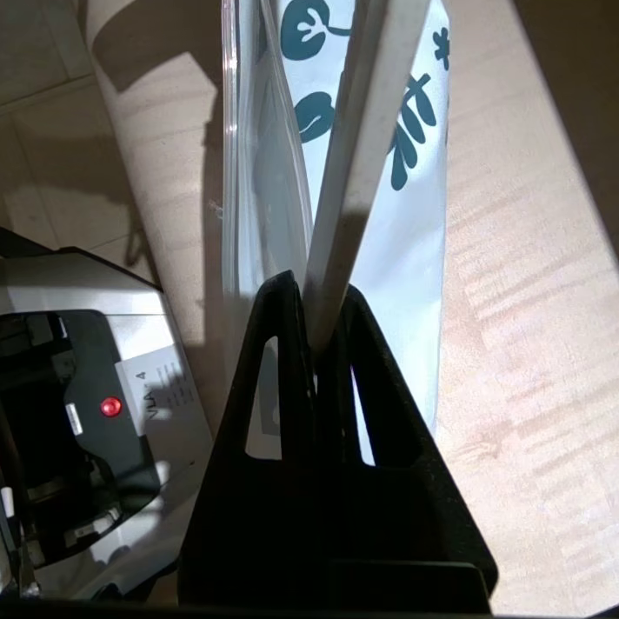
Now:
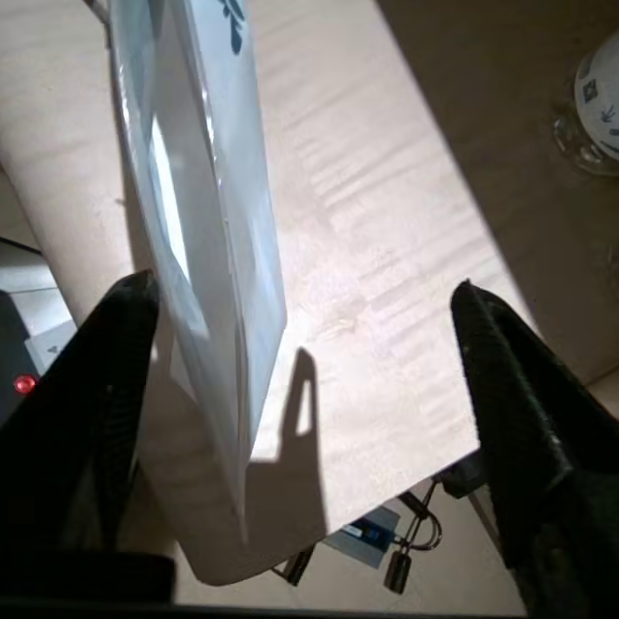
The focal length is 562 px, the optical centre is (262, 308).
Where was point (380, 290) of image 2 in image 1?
[529, 415]
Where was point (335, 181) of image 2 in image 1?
[491, 292]
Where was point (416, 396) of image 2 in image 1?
[558, 536]
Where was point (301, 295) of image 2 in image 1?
[444, 412]
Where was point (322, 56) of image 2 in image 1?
[488, 157]
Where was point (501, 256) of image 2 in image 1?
out of view
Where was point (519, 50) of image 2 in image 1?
out of view
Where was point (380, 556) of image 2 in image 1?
out of view
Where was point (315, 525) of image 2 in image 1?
out of view
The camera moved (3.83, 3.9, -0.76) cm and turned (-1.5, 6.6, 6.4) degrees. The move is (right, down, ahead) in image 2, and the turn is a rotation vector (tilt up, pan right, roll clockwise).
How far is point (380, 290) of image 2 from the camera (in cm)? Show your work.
Same point in image 1: (529, 415)
Lens distortion: small
Without the rotation = (529, 415) rotated by (1.5, -6.6, -6.4) degrees = (461, 370)
Shift in x = 461 - 380 = 81 px
Pixels from centre = 461 - 262 = 199 px
Depth = (focal length * move right - pixels from centre * move ahead) / shift = (562 * 3.83 - 199 * (-0.76)) / 81 = (2152.46 - (-151.24)) / 81 = 2303.7 / 81 = 28.4 cm
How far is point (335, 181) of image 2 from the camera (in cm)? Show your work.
Same point in image 1: (491, 292)
Lens distortion: small
Without the rotation = (491, 292) rotated by (1.5, -6.6, -6.4) degrees = (415, 257)
Shift in x = 415 - 335 = 80 px
Pixels from centre = 415 - 262 = 153 px
Depth = (focal length * move right - pixels from centre * move ahead) / shift = (562 * 3.83 - 153 * (-0.76)) / 80 = (2152.46 - (-116.28)) / 80 = 2268.74 / 80 = 28.4 cm
